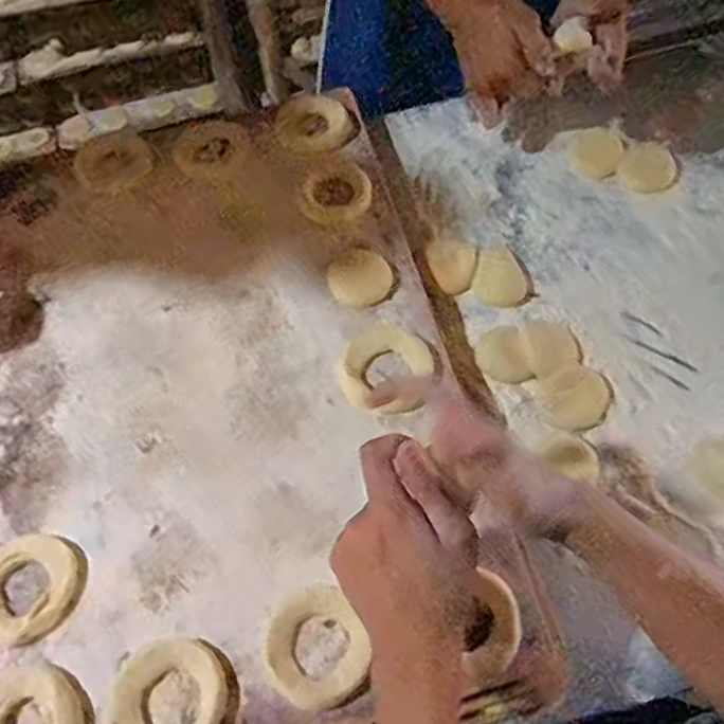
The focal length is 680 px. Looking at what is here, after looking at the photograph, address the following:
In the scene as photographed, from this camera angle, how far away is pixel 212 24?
5.257 ft

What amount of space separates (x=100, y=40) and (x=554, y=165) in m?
1.294

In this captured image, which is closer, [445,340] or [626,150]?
[445,340]

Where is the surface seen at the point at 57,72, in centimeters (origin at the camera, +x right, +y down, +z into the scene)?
(-73.6, -70.0, 164.1)

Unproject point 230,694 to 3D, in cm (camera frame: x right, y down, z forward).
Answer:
(-9.4, 23.8, 48.5)

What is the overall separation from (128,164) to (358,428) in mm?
384

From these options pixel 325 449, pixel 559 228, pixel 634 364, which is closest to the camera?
pixel 325 449

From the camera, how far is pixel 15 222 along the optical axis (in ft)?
2.260

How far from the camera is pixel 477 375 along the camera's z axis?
639 mm

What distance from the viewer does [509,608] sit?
0.503 m

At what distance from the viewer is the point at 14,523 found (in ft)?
1.819

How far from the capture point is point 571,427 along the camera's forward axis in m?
0.616

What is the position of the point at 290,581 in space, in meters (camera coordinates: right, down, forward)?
(-0.055, 0.168, 0.519)

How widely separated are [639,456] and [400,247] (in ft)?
0.964

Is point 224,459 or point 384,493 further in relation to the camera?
point 224,459

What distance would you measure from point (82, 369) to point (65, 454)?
79mm

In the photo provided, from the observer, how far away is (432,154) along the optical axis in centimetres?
76.4

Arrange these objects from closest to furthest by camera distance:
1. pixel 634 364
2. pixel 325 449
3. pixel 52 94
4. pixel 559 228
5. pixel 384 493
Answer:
1. pixel 384 493
2. pixel 325 449
3. pixel 634 364
4. pixel 559 228
5. pixel 52 94

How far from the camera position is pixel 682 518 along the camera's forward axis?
57.1cm

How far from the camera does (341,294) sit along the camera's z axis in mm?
635

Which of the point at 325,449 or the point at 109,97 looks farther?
the point at 109,97

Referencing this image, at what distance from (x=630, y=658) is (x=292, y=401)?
1.098 feet

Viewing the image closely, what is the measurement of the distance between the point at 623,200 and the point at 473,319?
219mm
